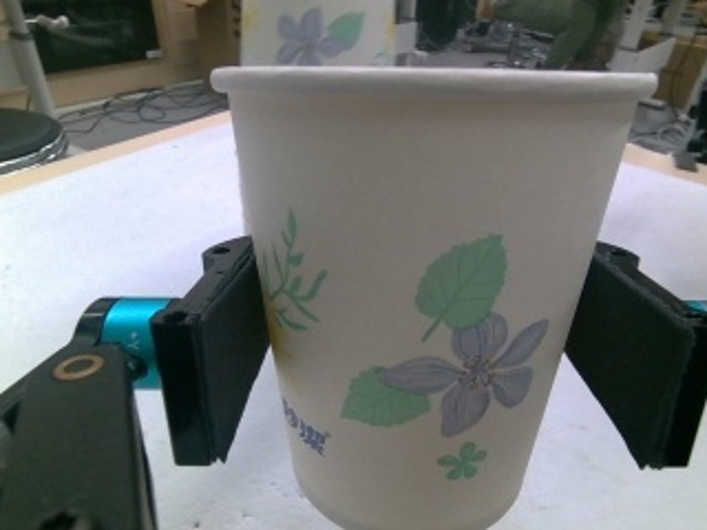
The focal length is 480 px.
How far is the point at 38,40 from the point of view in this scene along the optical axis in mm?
2141

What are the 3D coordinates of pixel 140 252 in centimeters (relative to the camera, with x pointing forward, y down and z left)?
(29.3, -0.7, 12.8)

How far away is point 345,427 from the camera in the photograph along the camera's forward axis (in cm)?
8.6

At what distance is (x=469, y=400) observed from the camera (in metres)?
0.081

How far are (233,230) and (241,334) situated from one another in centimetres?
24.2

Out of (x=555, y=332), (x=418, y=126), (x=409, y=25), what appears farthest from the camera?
(x=409, y=25)

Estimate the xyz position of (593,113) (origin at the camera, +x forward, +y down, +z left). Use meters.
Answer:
(0.062, -0.020, -0.032)

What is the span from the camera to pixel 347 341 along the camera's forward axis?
7.7 cm

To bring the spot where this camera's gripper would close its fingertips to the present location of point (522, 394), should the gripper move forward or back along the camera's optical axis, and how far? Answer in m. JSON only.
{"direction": "back", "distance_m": 0.027}

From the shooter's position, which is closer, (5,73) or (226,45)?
(5,73)

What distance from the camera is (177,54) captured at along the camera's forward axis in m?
2.588

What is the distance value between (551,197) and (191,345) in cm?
5.6

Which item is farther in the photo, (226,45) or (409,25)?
(409,25)

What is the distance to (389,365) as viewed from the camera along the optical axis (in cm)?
7.7

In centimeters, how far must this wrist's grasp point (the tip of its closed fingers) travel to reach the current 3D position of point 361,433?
3.8

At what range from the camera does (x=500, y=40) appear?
397.1cm

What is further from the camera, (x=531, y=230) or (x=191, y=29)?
(x=191, y=29)

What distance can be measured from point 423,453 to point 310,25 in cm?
14.4

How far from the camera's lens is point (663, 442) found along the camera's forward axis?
0.234 ft

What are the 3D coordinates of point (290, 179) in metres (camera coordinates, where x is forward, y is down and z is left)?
(0.070, -0.012, 0.009)

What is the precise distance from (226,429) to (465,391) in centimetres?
4.1

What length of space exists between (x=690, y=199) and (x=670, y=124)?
2654mm

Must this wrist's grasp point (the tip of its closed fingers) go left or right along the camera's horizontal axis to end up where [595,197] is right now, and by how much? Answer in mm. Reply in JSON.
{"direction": "right", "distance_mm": 23}

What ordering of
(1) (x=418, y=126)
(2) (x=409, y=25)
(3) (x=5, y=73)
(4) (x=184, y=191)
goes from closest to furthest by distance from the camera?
(1) (x=418, y=126) < (4) (x=184, y=191) < (3) (x=5, y=73) < (2) (x=409, y=25)

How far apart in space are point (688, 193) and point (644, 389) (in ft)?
1.370

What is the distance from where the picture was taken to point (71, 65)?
7.450 feet

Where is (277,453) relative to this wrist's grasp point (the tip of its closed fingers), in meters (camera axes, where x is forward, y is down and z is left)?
(0.075, 0.067, 0.043)
